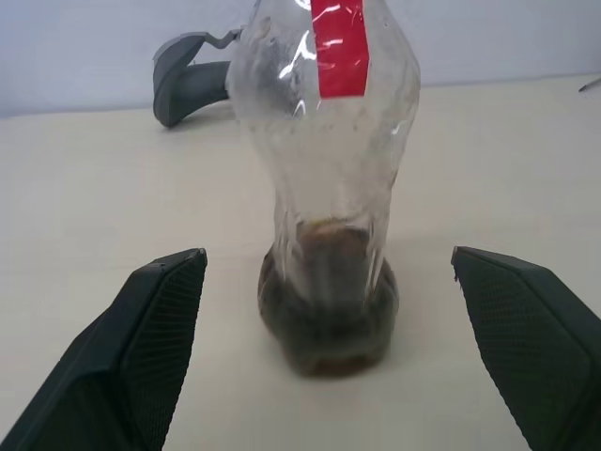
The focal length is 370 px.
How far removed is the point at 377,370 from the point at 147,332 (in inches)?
4.69

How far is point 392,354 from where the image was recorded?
0.540 ft

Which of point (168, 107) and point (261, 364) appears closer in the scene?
point (261, 364)

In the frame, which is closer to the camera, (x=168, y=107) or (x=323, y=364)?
(x=323, y=364)

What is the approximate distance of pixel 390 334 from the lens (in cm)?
16.7

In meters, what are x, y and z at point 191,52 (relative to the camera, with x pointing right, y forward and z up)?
(-0.123, 0.404, 0.191)

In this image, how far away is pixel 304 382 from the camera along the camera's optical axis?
0.157 metres

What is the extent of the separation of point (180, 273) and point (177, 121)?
1.362ft

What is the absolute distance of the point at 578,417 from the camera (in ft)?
0.199

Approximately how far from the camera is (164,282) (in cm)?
7.5

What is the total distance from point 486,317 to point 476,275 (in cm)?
1.1

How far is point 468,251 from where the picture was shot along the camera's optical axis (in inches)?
3.84

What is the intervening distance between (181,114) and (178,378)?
1.375 ft

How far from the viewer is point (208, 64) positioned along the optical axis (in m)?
0.427

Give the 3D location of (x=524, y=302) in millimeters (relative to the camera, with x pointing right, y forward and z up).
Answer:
(43, 72, -15)

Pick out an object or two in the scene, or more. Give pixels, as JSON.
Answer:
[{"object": "little dark drink", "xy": [329, 323]}]

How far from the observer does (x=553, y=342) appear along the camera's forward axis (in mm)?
64
